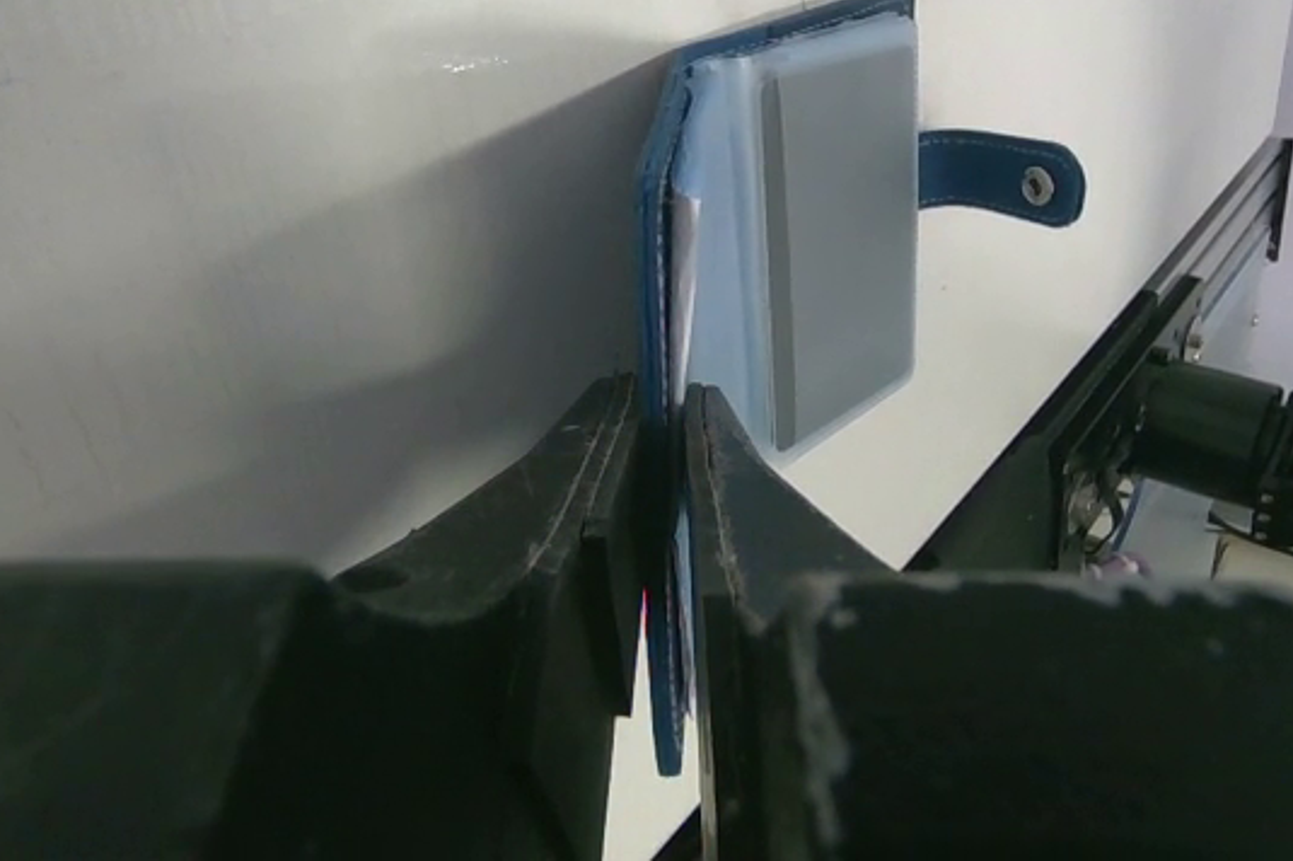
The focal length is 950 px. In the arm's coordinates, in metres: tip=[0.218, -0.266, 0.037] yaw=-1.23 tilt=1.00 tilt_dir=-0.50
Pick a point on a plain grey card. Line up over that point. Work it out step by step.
Plain grey card: pixel (839, 117)
Where the gripper would land: (531, 347)
Gap right in the image: about 0.065 m
Gap up in the image: about 0.037 m
Image right, in the arm's axes = (cos(yaw), sin(yaw)) = (cos(-1.23), sin(-1.23)) = (0.334, -0.942)
Image up, in the arm's axes = (-sin(yaw), cos(yaw)) = (0.942, 0.334)
Move = gap right * image right + gap up * image up = 0.065 * (0.334, -0.942) + 0.037 * (0.942, 0.334) = (0.057, -0.049) m
Target = tip + move = (0.218, -0.266) + (0.057, -0.049) = (0.275, -0.315) m
Length of the move = sqrt(0.057^2 + (-0.049)^2) = 0.075 m
Lined up to begin with (within 0.02 m)? 0.075 >= 0.02, so no
